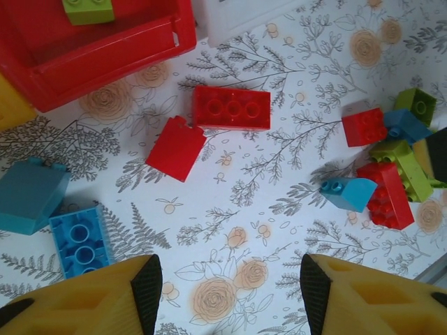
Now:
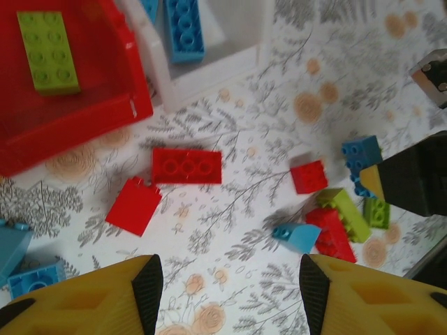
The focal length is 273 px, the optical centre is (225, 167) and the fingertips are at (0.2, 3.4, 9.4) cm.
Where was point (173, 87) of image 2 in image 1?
[220, 10]
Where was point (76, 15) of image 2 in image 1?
out of view
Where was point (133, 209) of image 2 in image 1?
[175, 152]
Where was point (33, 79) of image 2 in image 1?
[63, 0]
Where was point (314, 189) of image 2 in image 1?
[370, 140]
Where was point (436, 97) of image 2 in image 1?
out of view
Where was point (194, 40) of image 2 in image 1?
out of view
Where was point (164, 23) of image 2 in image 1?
out of view
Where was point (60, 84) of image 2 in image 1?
[92, 7]
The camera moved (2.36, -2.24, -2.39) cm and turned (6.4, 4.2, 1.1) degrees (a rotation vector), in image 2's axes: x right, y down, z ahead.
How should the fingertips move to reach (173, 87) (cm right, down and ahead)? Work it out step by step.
In image 1: (220, 10)
Lens distortion: small
Without the rotation = (220, 10) rotated by (-6.4, -4.2, -1.1) degrees = (198, 48)
Disparity in y = 48 - 87 = -39 px
Pixels from centre = 48 - 167 = -119 px
Depth = (focal length · move down - pixels from centre · move ahead) / disparity = (273 · (-2.24) - (-119) · (-2.39)) / (-39) = (-611.52 - 284.41) / (-39) = -895.93 / (-39) = 23.0 cm
Right of the camera = (x - centre x) · depth / focal length = (173 - 225) · 23.0 / 273 = -4.4 cm
Down from the camera = (y - centre y) · depth / focal length = (87 - 167) · 23.0 / 273 = -6.7 cm
Offset = (right, down, depth) - fingertips = (-4.4, -6.7, 23.0) - (0.2, 3.4, 9.4) = (-4.6, -10.1, 13.6) cm
Between the fingers? no
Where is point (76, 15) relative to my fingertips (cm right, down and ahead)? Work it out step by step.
In image 1: out of view, so can't triangulate
Depth ≈ 24.0 cm
Right of the camera ≈ -13.3 cm
Down from the camera ≈ -13.7 cm
Offset = (right, down, depth) - fingertips = (-13.3, -13.7, 24.0) - (0.2, 3.4, 9.4) = (-13.5, -17.1, 14.6) cm
Between the fingers? no
